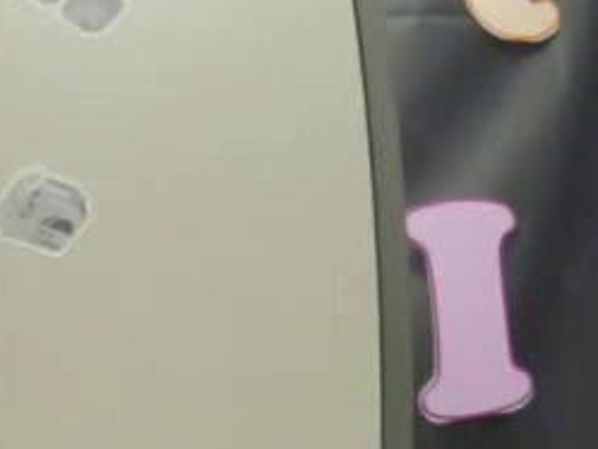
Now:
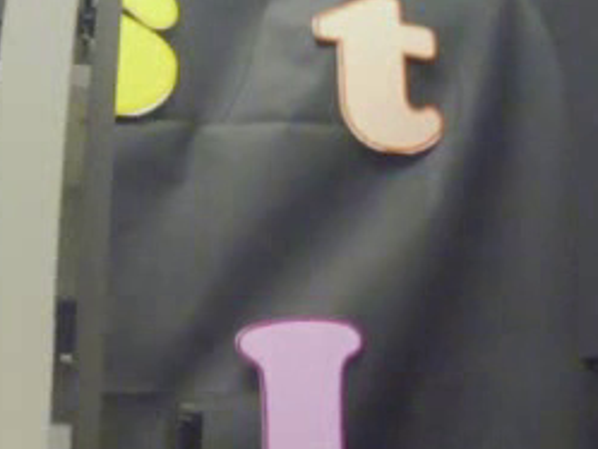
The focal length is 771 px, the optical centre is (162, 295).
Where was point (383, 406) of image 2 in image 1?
[533, 290]
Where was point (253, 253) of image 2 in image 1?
[406, 138]
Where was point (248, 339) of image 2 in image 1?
[413, 221]
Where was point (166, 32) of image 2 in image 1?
out of view
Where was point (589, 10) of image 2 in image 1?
out of view
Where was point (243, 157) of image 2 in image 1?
[388, 47]
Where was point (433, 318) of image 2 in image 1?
[571, 200]
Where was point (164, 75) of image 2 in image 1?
out of view
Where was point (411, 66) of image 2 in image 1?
out of view
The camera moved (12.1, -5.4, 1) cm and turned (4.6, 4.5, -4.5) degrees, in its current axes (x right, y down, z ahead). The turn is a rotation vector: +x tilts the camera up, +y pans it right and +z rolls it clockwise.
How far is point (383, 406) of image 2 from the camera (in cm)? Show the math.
Same point in image 1: (533, 290)
Lens distortion: too large to triangulate
Depth by eye ≈ 86.7 cm
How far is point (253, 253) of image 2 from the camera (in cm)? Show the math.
Same point in image 1: (406, 138)
Lens distortion: too large to triangulate
Depth by eye ≈ 87.5 cm
